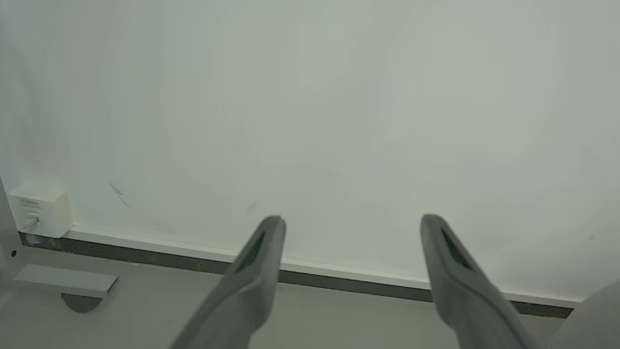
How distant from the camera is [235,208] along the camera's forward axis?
703mm

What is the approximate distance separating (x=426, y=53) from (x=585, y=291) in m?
0.729

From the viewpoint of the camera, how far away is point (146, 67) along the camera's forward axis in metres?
0.593

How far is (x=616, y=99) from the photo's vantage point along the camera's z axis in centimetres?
55.1

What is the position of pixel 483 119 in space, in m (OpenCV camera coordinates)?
(0.314, -0.101, 0.587)

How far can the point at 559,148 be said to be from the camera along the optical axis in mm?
598

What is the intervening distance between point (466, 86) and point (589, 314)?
43.9 cm

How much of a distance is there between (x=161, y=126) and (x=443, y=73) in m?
0.503

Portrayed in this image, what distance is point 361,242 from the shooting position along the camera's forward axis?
0.723 m

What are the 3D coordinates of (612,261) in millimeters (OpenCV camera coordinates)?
(722, 206, 705)

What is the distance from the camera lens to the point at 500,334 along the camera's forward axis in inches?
2.41

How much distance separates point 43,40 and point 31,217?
0.333 metres

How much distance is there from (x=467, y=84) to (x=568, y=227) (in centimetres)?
41.7

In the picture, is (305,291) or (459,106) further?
(305,291)

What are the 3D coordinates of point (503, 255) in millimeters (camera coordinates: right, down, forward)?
(443, 184, 716)

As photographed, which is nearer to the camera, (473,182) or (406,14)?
(406,14)

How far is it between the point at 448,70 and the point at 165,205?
1.955 feet

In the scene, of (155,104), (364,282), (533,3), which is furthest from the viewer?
(364,282)

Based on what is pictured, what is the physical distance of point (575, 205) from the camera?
64.8cm

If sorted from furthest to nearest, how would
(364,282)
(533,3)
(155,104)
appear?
(364,282), (155,104), (533,3)

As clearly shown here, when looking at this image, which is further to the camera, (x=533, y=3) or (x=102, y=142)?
(x=102, y=142)

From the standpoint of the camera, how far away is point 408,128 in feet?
1.985

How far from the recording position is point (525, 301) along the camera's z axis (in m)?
0.760
